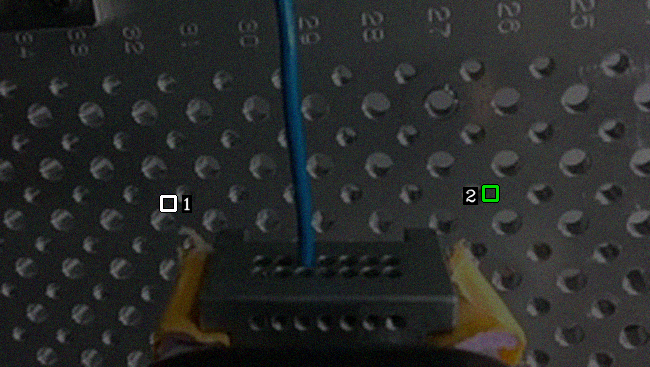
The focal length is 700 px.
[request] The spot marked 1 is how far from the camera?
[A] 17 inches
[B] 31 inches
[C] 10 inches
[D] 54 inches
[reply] C
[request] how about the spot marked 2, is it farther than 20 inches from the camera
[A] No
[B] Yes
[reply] A
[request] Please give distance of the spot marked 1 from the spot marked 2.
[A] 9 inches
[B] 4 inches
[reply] B
